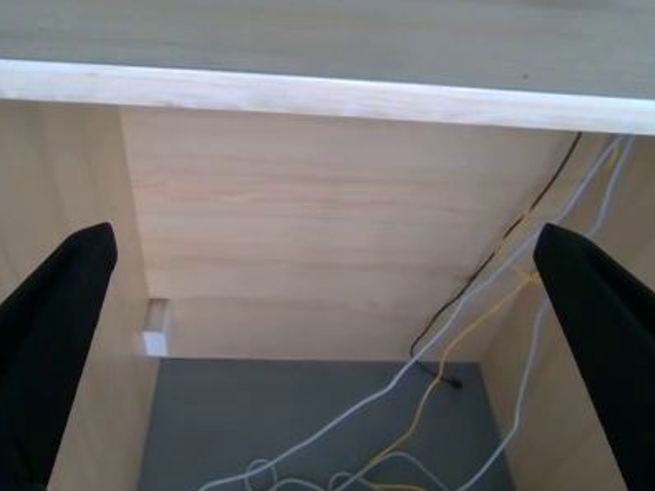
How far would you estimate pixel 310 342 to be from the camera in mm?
1231

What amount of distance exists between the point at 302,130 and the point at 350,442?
26.67 inches

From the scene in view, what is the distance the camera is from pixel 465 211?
3.257ft

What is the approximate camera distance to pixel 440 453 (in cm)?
116.8

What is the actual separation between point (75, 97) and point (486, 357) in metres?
1.19

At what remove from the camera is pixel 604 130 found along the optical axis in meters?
0.28

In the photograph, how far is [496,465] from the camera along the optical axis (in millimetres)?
1173

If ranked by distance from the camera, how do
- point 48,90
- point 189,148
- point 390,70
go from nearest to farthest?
point 48,90, point 390,70, point 189,148

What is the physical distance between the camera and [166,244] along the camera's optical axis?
3.221 ft

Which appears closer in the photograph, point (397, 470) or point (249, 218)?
point (249, 218)

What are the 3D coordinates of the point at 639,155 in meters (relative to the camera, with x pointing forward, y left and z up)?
(0.843, -0.458, 0.133)

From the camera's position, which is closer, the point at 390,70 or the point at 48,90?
the point at 48,90

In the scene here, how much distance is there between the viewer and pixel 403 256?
1059 mm

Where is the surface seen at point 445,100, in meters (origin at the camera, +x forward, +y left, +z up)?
(0.263, -0.054, 0.068)

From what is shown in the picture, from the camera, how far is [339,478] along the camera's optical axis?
1.10 m

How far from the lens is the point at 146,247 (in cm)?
98.4

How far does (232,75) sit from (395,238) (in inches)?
31.59

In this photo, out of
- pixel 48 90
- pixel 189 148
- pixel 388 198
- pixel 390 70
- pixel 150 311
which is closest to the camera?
pixel 48 90

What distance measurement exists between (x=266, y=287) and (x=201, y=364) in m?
0.28

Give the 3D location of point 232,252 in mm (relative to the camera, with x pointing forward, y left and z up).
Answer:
(1015, 181, -16)

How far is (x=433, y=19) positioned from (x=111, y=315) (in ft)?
2.21

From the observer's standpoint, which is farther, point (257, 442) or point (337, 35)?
point (257, 442)

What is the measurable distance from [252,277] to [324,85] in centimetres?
84.3
